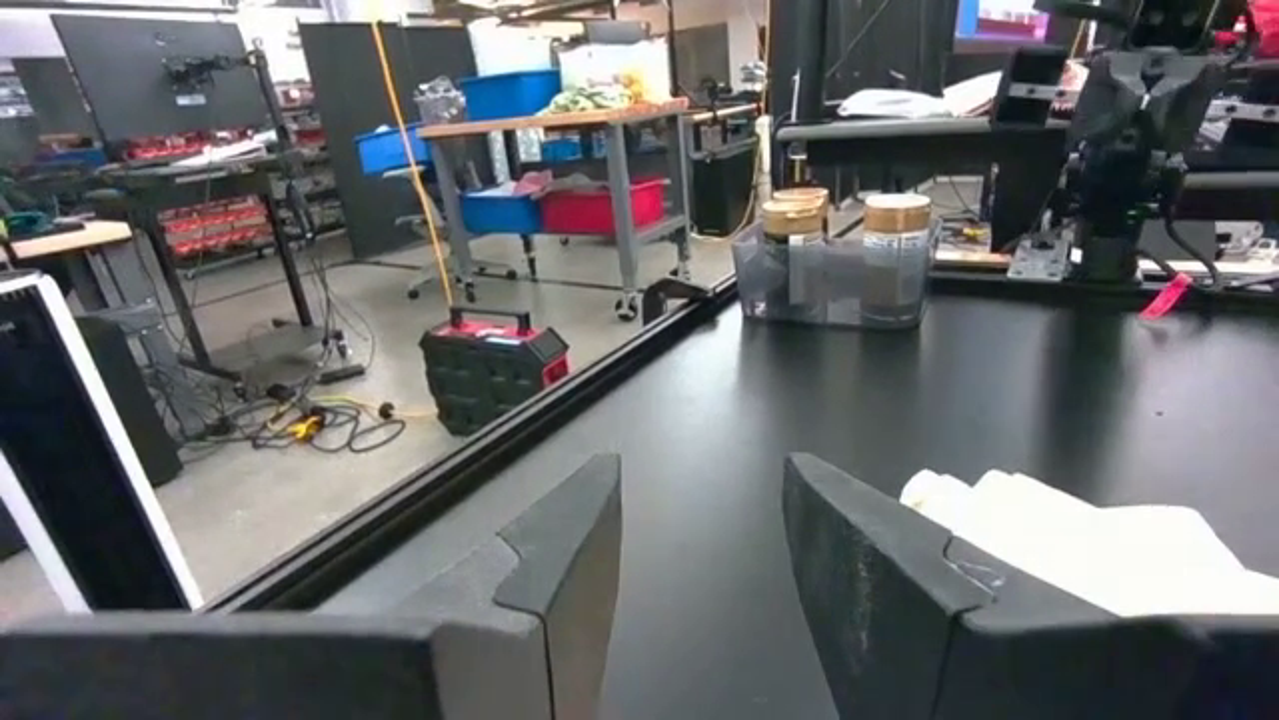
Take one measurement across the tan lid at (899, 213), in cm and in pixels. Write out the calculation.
True span ≈ 5.6 cm
Endpoints: (866, 213), (930, 213)
Span in pixels = 930 - 866 = 64 px
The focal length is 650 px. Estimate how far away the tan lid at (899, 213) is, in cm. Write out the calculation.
Depth = focal length * true span / span in pixels = 650 * 5.6 / 64 = 56.9 cm
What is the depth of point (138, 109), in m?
2.412
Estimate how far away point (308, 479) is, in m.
2.170
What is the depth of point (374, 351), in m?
3.226
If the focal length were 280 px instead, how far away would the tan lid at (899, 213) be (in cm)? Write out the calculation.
Depth = focal length * true span / span in pixels = 280 * 5.6 / 64 = 24.5 cm
